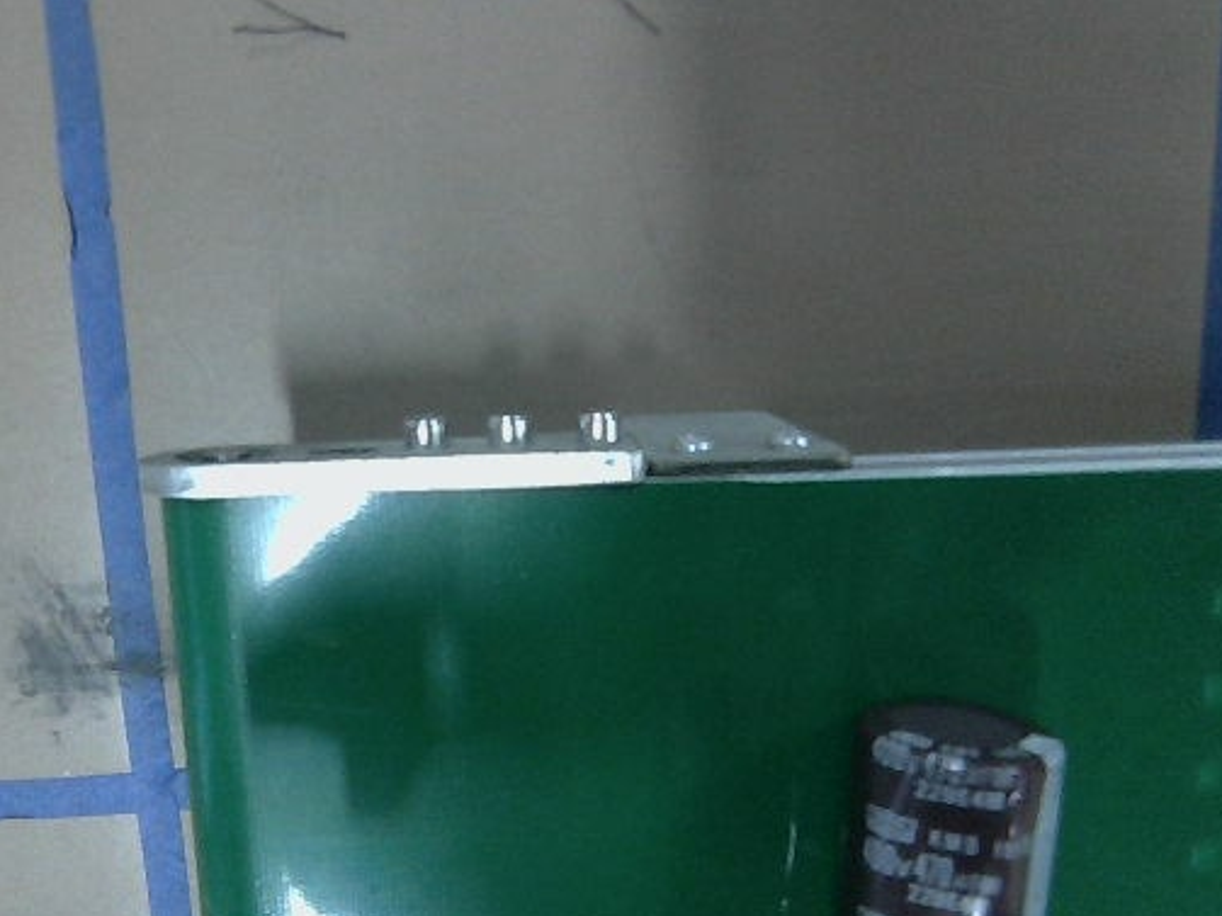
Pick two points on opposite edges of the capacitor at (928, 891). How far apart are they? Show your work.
Real size ≈ 3.5 cm
Edges: (846, 882), (1046, 904)
Apparent size = √((1046 − 846)² + (904 − 882)²) = 201 px
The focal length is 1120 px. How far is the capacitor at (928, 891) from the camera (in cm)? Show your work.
Distance = focal length × real size / apparent size = 1120 × 3.5 / 201 = 19.5 cm
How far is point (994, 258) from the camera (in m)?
0.241
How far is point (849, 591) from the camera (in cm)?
18.9
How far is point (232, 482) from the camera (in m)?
0.181
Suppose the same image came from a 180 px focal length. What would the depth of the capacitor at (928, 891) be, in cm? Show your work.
Distance = focal length × real size / apparent size = 180 × 3.5 / 201 = 3.1 cm
